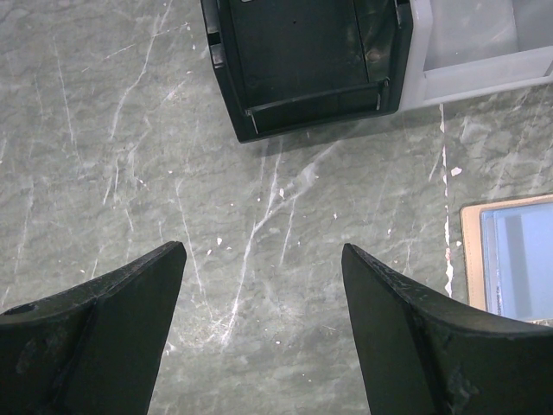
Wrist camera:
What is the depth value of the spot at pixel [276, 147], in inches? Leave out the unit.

11

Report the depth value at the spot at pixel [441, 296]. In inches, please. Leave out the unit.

4

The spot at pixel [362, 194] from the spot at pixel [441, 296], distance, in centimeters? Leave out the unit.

19

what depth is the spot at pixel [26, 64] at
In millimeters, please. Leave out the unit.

285

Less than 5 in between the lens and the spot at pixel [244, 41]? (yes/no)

no

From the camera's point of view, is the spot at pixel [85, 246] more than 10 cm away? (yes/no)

yes

